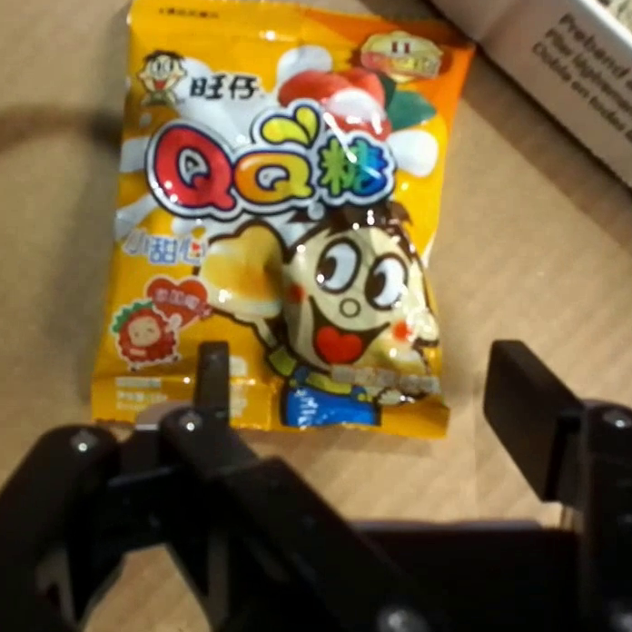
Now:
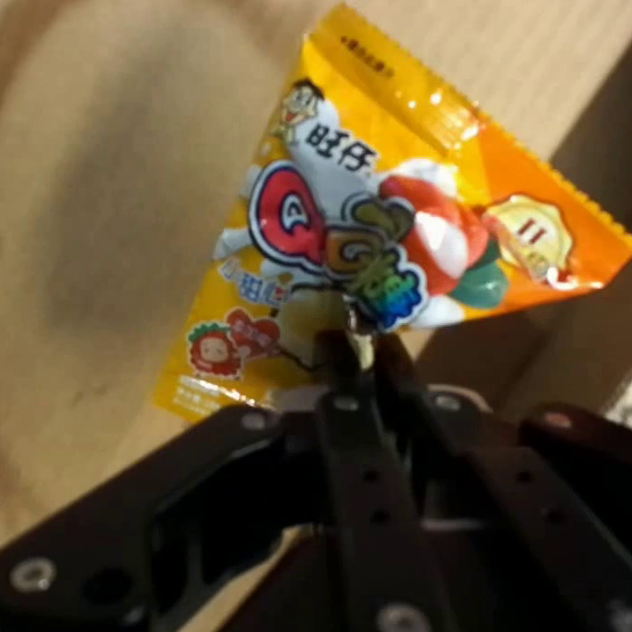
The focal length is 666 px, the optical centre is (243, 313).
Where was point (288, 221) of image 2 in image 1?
moved
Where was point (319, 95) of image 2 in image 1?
moved
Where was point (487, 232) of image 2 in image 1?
moved
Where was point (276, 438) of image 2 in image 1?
on the gripper
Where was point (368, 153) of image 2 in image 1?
moved
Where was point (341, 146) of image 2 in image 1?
moved
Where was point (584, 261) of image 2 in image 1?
moved
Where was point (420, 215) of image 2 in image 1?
moved
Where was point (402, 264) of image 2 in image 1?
moved
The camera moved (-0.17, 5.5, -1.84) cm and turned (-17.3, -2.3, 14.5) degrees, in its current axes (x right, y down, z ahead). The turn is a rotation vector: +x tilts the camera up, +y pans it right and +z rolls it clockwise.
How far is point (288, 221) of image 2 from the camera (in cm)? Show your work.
Match in image 1: it moved, so can't triangulate
Estimated depth ≈ 14.7 cm
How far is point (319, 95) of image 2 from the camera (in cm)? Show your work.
Match in image 1: it moved, so can't triangulate
Estimated depth ≈ 13.4 cm
